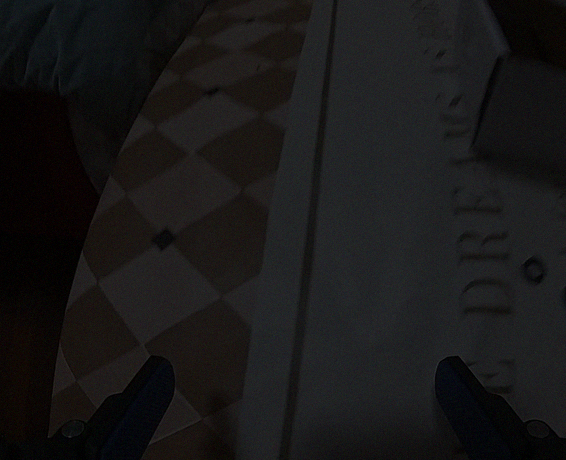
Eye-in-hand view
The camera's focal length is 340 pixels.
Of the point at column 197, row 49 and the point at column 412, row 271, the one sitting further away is the point at column 197, row 49.
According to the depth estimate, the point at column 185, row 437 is thirteen centimetres from the camera.
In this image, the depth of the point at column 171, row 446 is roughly thirteen centimetres.
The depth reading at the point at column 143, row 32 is thirty-one centimetres.
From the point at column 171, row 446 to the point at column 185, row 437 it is one centimetre.
